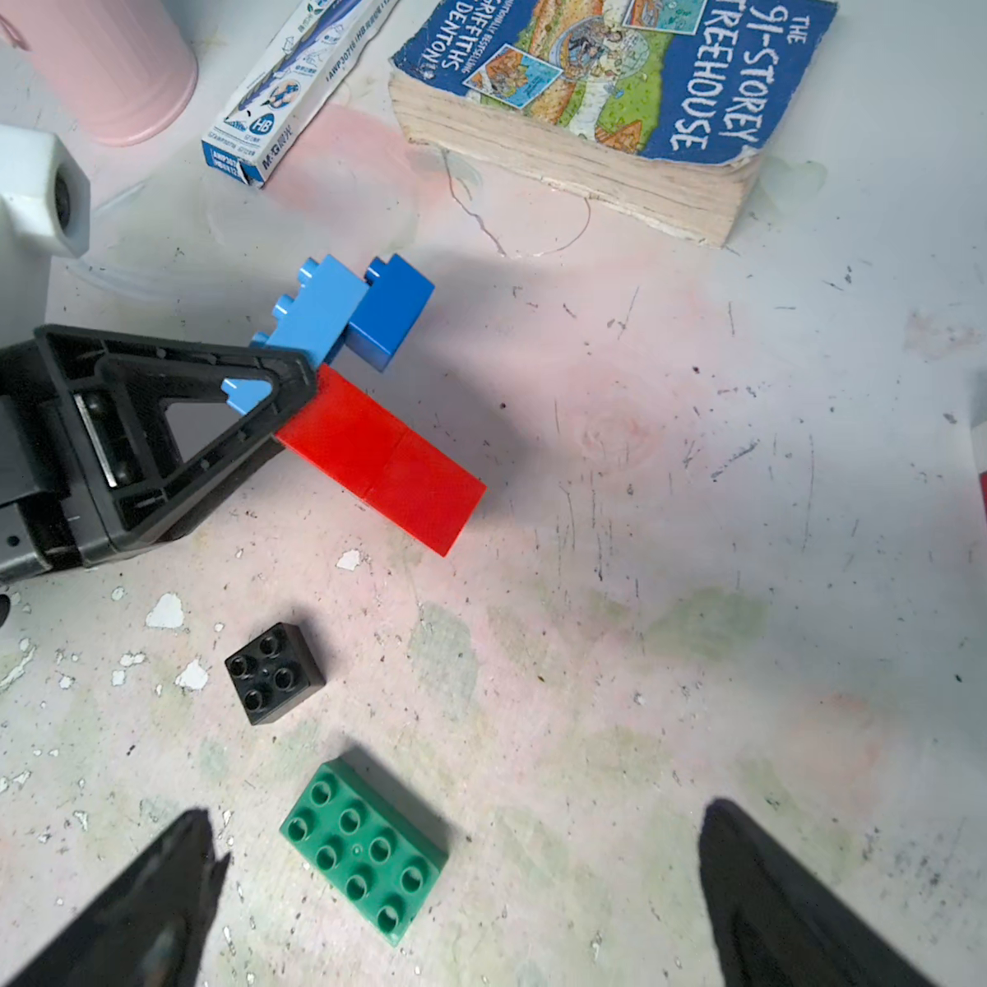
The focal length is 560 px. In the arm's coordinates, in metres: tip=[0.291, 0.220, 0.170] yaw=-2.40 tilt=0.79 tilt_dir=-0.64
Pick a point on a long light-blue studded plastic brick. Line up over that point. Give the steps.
Long light-blue studded plastic brick: at (322, 316)
Where the gripper would land: (510, 751)
Gap right in the image ≈ -0.056 m
Gap up in the image ≈ 0.139 m
Image right, in the arm's axes = (cos(yaw), sin(yaw)) = (cos(-2.40), sin(-2.40)) = (-0.737, -0.675)
Image up, in the arm's axes = (-sin(yaw), cos(yaw)) = (0.675, -0.737)
Move = gap right × image right + gap up × image up = -0.056 × (-0.737, -0.675) + 0.139 × (0.675, -0.737) = (0.135, -0.065) m
New position = tip + move = (0.291, 0.220) + (0.135, -0.065) = (0.426, 0.155) m
Length of the move = √(0.135² + (-0.065)²) = 0.150 m
Lined up to begin with (within 0.02 m)? 0.150 ≥ 0.02, so no
